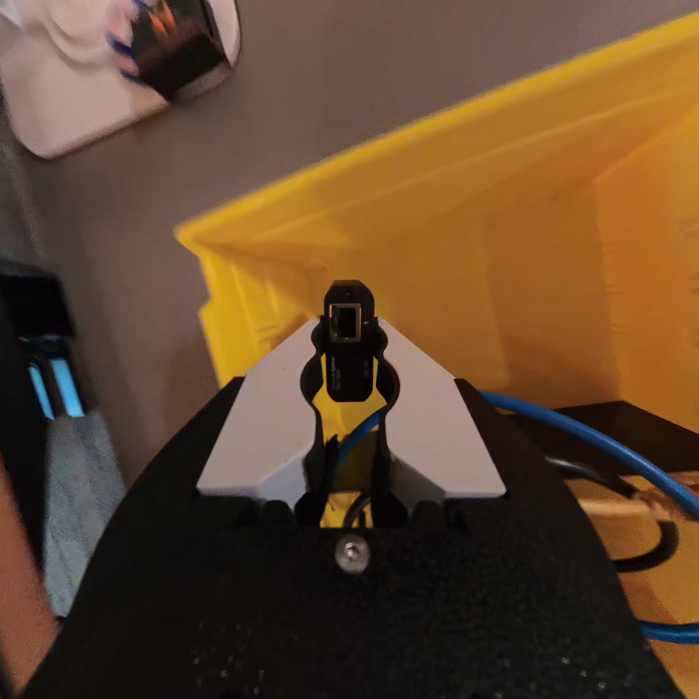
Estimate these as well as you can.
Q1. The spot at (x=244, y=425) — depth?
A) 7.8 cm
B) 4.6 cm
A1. A

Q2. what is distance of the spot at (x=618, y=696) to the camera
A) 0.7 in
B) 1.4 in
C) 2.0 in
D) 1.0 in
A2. B

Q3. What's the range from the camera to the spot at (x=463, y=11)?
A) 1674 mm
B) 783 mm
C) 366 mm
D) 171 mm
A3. D

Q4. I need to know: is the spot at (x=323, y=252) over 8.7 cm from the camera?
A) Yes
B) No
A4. A

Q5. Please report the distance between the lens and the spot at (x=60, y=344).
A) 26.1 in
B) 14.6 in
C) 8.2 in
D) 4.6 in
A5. B

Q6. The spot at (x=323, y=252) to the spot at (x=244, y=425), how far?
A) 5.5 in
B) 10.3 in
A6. A

